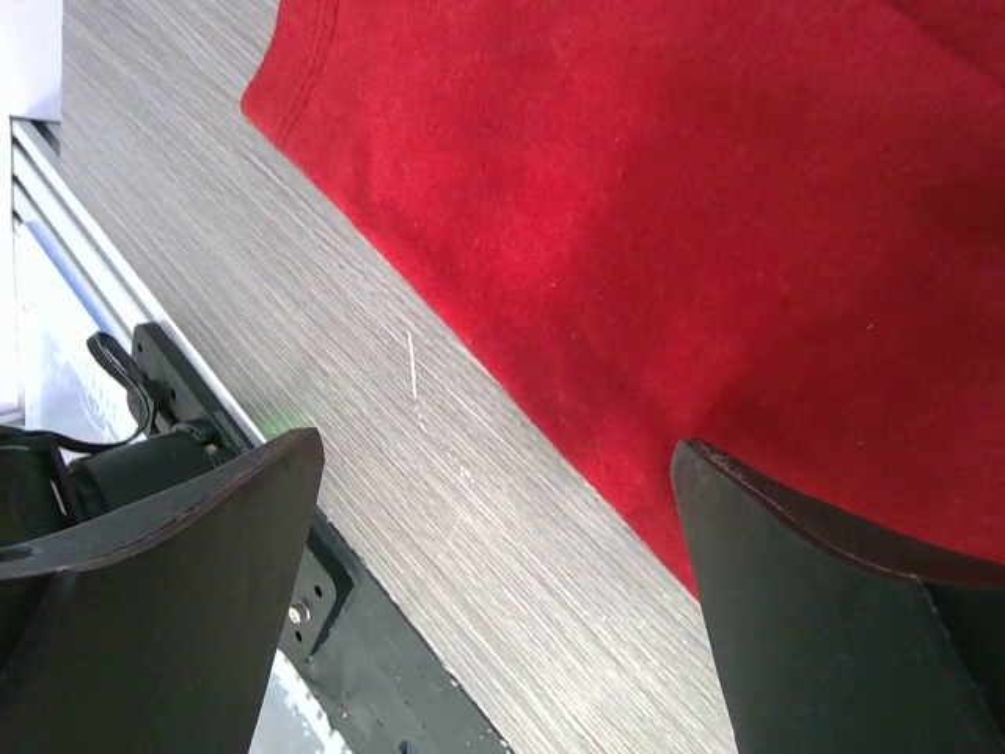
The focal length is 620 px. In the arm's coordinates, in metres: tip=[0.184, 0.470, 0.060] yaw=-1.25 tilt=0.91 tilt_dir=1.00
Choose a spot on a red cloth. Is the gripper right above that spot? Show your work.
Red cloth: at (707, 219)
Going straight down, the gripper lands at: (577, 417)
Gap right in the image ≈ 0.036 m
Gap up in the image ≈ 0.054 m
Image right, in the arm's axes = (cos(yaw), sin(yaw)) = (cos(-1.25), sin(-1.25)) = (0.315, -0.949)
Image up, in the arm's axes = (-sin(yaw), cos(yaw)) = (0.949, 0.315)
Move = gap right × image right + gap up × image up = 0.036 × (0.315, -0.949) + 0.054 × (0.949, 0.315) = (0.063, -0.017) m
Target = tip + move = (0.184, 0.470) + (0.063, -0.017) = (0.247, 0.453) m
Length of the move = √(0.063² + (-0.017)²) = 0.065 m
Lined up (within 0.02 m)? 0.065 ≥ 0.02, so no
